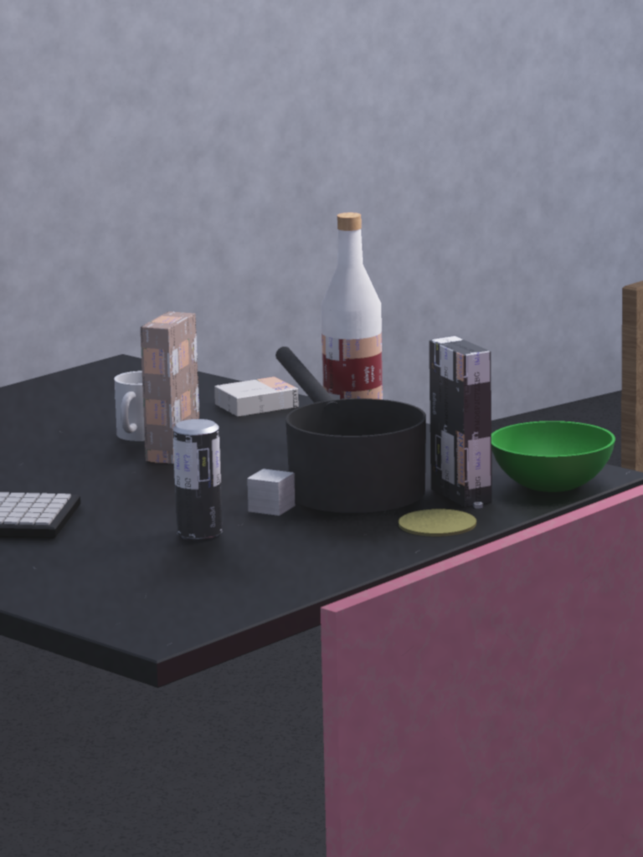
how far between the bowl at pixel x=552, y=454 and the block at pixel x=270, y=492
Answer in a sentence.
They're about 38 centimeters apart.
Give the depth of the can at pixel x=198, y=479 relative to the camera. Answer in a sentence.
I'd estimate 333 centimeters.
How far back from the lens is the box at pixel x=256, y=396? Tell me briefly.
Somewhere near 386 centimeters.
How far from the camera would you say the block at pixel x=270, y=492 is? Tell me briefly.
Somewhere near 344 centimeters.
Compare the depth of the spot at pixel x=144, y=387 and the spot at pixel x=381, y=17; which is closer to the camera? Answer in a sentence.
The spot at pixel x=144, y=387 is in front.
Does the bowl at pixel x=552, y=454 fall at a range of less than 240 centimeters from the camera?
No.
From this vantage point, how far off is the spot at pixel x=524, y=449? Answer in a sentence.
I'd say 358 centimeters.
